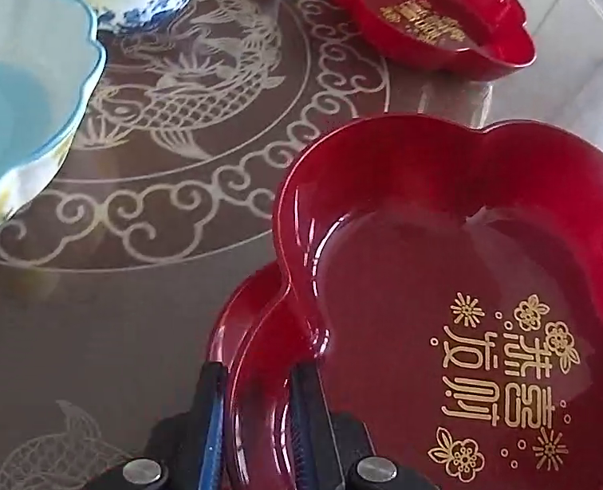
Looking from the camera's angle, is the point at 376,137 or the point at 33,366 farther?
the point at 33,366

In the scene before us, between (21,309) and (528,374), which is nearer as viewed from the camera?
(528,374)

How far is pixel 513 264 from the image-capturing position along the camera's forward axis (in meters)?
0.171

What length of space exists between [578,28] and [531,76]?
0.188 meters

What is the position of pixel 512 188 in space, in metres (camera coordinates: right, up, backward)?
(0.082, 0.022, -0.178)

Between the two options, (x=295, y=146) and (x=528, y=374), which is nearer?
(x=528, y=374)

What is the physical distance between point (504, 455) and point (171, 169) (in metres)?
0.200

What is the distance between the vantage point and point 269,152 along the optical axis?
26.4cm

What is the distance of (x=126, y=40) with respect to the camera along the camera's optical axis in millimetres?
281

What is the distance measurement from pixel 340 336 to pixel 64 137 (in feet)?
0.433

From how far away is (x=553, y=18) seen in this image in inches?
18.04

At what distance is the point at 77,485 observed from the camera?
0.165m

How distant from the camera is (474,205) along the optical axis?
0.177 meters

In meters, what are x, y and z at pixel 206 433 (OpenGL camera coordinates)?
(-0.017, -0.035, -0.085)

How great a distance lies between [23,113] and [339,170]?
183mm

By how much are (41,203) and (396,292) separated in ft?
0.567

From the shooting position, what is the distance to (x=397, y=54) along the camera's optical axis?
1.017 ft

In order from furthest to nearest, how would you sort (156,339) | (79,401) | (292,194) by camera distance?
(156,339) > (79,401) > (292,194)

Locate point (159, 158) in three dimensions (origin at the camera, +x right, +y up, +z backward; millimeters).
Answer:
(-73, 45, -245)

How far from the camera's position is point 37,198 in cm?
21.7

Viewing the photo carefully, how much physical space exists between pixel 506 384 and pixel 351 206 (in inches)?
3.15

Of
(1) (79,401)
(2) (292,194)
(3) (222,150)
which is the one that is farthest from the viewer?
(3) (222,150)

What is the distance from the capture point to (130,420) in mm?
184
